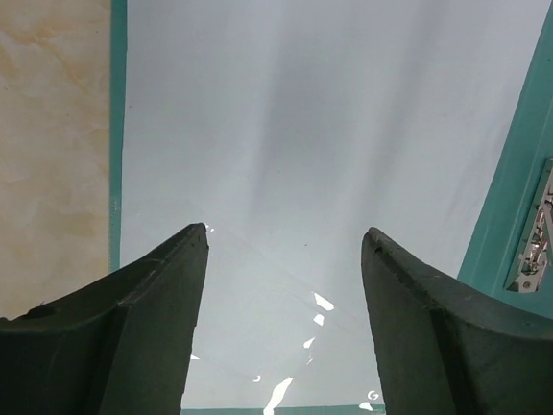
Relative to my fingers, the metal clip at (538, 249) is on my right.
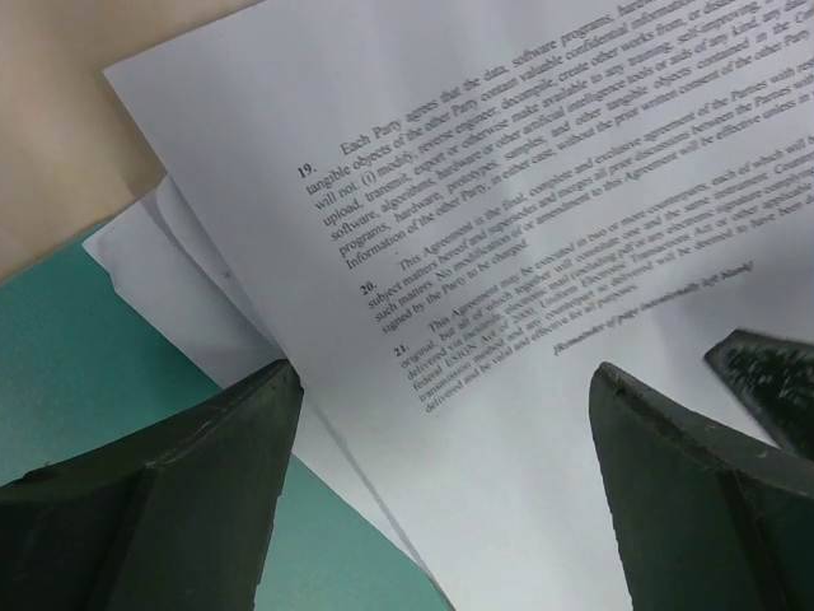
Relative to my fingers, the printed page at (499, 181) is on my right.
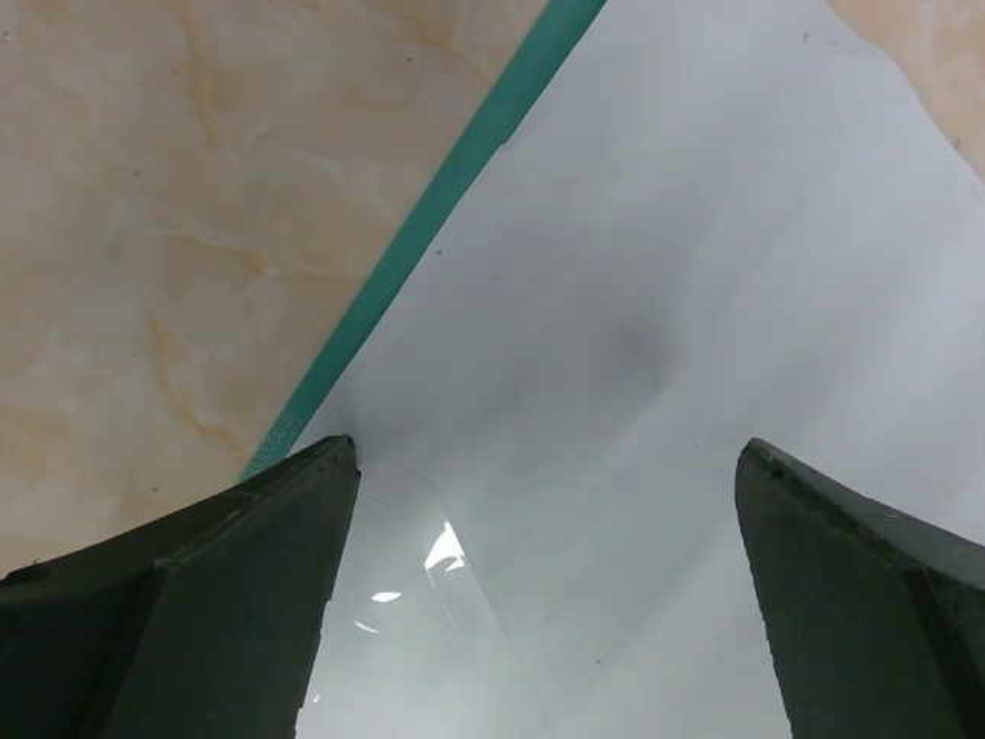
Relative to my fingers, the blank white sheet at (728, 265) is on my right.
